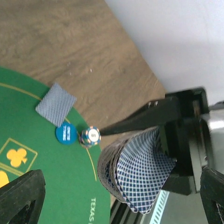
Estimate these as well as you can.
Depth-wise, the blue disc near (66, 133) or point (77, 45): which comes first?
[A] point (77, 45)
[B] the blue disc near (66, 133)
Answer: [B] the blue disc near (66, 133)
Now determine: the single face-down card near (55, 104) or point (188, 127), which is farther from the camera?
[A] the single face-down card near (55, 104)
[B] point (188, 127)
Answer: [A] the single face-down card near (55, 104)
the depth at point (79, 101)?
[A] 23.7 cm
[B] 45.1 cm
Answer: [B] 45.1 cm
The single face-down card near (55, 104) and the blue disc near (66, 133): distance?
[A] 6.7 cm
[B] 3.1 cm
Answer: [A] 6.7 cm
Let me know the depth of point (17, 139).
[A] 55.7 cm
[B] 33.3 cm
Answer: [B] 33.3 cm
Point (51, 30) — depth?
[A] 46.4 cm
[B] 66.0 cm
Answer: [A] 46.4 cm
